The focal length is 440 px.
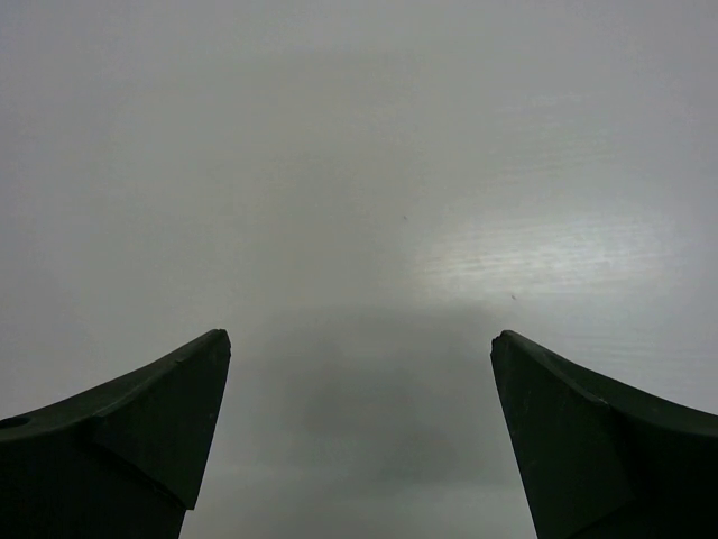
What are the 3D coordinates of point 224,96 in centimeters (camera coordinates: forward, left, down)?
(29.0, 9.4, -11.8)

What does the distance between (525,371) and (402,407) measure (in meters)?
0.145

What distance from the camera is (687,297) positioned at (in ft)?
0.739

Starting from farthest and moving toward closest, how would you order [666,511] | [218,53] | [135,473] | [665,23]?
[218,53]
[665,23]
[135,473]
[666,511]

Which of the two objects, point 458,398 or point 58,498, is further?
point 458,398

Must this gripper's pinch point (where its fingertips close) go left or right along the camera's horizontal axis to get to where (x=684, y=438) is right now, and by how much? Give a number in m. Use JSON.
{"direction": "right", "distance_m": 0.047}

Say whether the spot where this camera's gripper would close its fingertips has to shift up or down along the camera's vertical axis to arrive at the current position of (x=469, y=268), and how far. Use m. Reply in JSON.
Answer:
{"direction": "up", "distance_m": 0.025}

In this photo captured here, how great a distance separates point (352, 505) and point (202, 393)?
0.557ft

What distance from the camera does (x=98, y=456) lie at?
0.076 metres

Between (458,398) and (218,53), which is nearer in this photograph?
(458,398)

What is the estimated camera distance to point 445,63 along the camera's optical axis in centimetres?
26.0

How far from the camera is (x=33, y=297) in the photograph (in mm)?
312

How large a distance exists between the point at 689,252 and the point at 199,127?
0.980ft

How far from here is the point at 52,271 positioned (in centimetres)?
30.9

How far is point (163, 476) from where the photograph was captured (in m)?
0.099

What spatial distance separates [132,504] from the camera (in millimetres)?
87

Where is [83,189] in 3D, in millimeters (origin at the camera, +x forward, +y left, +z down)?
(309, 200, -61)

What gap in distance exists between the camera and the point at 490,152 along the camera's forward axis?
24.9 cm

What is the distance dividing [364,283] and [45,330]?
9.13 inches

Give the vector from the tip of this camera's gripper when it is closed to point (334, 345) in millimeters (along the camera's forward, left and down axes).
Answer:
(114, 16, 20)

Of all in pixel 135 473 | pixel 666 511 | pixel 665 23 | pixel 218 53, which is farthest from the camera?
pixel 218 53

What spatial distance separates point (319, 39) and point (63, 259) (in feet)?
0.762

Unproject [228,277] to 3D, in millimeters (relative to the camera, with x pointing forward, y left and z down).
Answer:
(280, 88, 2)

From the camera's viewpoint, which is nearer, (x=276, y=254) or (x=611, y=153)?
(x=611, y=153)

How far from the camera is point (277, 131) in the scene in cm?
28.0

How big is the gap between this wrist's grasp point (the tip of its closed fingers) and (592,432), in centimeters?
8.0

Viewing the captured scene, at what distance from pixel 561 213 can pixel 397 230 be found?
0.091 m
